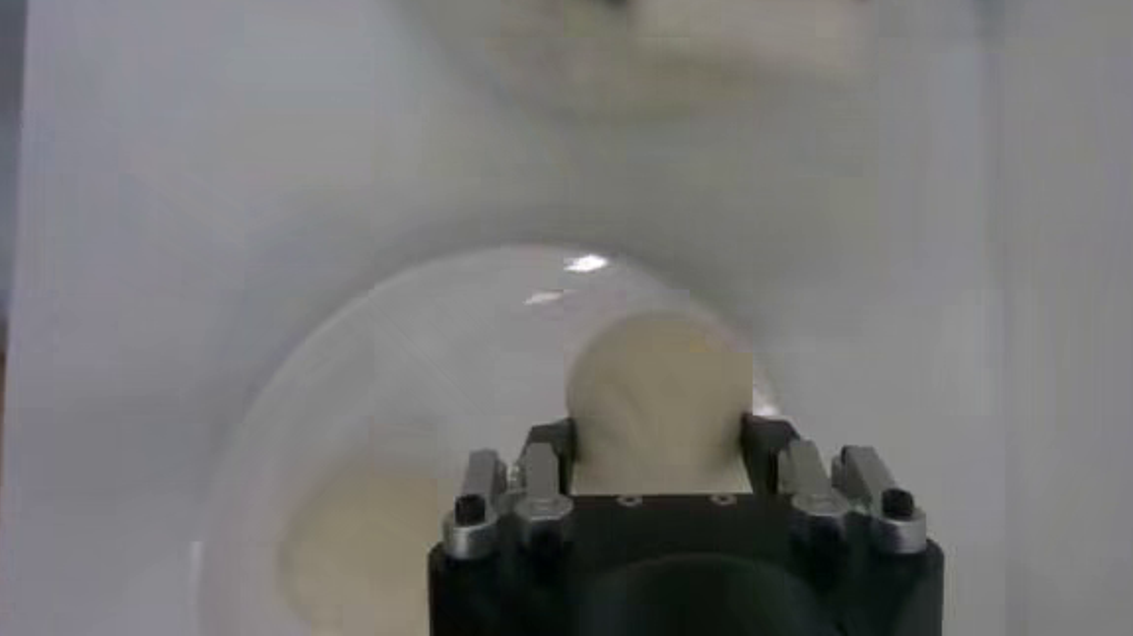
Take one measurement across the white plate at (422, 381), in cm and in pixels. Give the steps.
Actual size ≈ 24.5 cm
Edge pixels: (201, 556), (626, 264)
Size in the image = √((626 − 201)² + (556 − 264)²) = 516 px
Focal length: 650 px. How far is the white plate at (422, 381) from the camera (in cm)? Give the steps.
Depth = focal length × actual size ÷ size in the image = 650 × 24.5 ÷ 516 = 30.9 cm
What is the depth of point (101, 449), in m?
0.299
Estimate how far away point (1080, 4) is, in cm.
46.1
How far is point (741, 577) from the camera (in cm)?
13.3
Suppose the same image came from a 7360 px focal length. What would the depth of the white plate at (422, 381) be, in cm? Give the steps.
Depth = focal length × actual size ÷ size in the image = 7360 × 24.5 ÷ 516 = 349.5 cm
